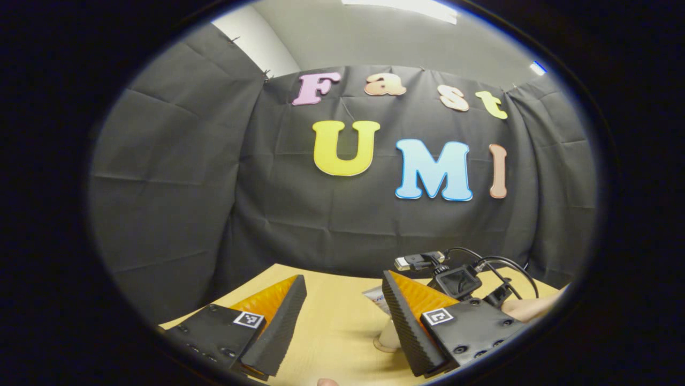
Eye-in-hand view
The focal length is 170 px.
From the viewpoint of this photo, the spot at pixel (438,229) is 76.3 cm away.
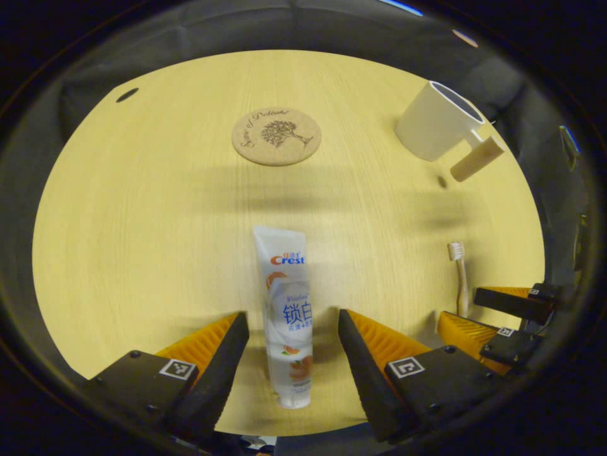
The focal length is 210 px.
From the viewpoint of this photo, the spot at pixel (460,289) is 17.7 cm away.
